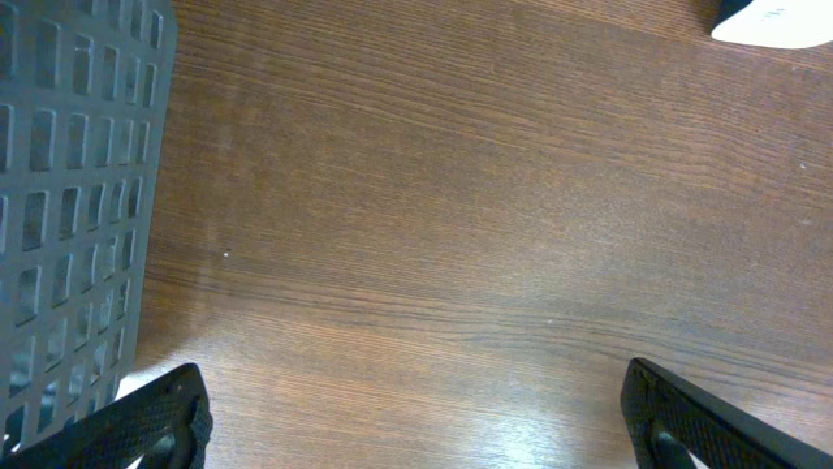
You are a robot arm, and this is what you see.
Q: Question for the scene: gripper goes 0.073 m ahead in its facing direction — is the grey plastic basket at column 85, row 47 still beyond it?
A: yes
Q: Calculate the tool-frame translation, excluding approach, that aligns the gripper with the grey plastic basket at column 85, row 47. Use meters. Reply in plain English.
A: To line the gripper up with the grey plastic basket at column 85, row 47 in its own frame, it should move 0.167 m left and 0.065 m up.
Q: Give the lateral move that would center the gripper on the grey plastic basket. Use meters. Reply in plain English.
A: With respect to the gripper tips, the lateral displacement of the grey plastic basket is 0.167 m left.
